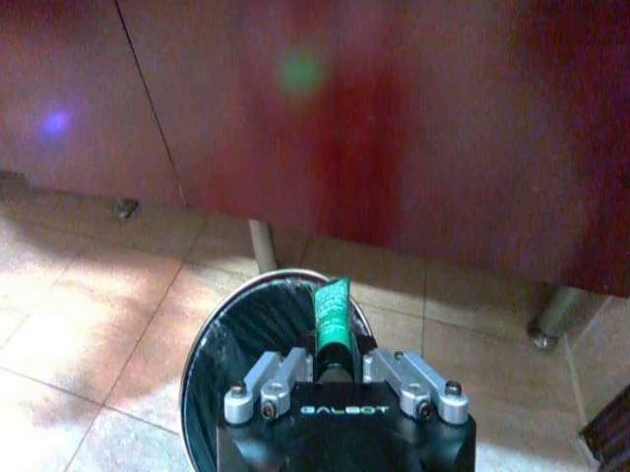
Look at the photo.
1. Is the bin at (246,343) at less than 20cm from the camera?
no
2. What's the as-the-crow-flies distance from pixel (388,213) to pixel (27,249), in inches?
41.2in
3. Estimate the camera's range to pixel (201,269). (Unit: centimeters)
84.1cm
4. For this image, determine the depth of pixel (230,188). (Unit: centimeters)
58.6cm
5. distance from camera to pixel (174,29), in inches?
17.4in
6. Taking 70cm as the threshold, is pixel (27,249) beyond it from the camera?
yes
